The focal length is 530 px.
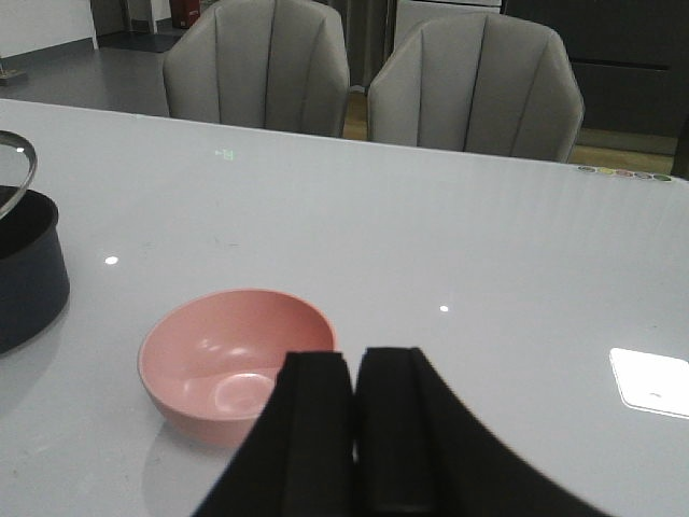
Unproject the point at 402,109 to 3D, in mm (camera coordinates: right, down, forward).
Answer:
(144, -323, 1254)

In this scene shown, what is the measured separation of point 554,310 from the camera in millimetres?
526

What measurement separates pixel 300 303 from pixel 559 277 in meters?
0.310

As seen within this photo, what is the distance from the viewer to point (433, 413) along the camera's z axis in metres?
0.085

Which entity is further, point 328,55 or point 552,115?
point 328,55

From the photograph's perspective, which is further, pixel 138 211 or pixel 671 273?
pixel 138 211

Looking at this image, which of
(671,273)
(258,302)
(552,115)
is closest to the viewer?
(258,302)

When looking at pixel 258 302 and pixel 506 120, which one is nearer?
pixel 258 302

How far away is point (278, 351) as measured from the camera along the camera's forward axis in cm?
42.5

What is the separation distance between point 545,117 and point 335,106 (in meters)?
0.478

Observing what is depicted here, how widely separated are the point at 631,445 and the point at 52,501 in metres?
0.394

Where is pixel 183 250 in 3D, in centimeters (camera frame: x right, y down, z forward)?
(-17.4, 0.5, 58.7)

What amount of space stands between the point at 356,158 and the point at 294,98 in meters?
0.601

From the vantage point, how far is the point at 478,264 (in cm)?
59.4

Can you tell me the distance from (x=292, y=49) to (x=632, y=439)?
1.201 m

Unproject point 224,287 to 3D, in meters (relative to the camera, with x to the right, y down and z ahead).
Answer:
(-0.117, 0.041, 0.532)

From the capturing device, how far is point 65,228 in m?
0.611

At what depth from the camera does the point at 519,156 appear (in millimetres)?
1237

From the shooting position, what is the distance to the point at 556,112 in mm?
1153

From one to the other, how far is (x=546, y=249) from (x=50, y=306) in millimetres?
523

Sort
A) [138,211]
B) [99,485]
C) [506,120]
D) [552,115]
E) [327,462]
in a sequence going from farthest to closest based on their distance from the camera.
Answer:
[506,120]
[552,115]
[138,211]
[99,485]
[327,462]

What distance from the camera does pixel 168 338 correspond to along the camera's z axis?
0.387 m

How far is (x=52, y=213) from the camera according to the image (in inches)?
18.11
